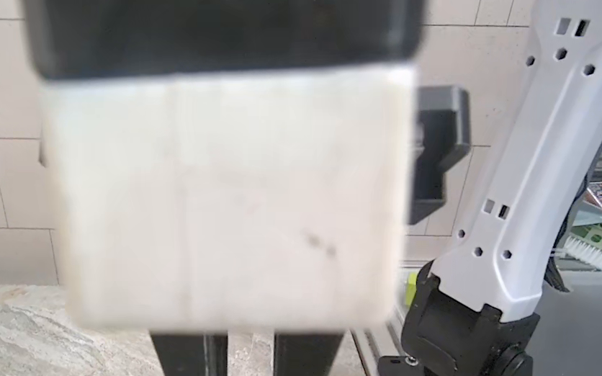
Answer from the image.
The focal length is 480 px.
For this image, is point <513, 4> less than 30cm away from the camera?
No
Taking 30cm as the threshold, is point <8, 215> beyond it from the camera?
Yes
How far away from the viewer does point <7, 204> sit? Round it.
64cm or so.
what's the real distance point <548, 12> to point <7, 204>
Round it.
approx 64cm
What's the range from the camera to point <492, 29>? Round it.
Its depth is about 67cm.
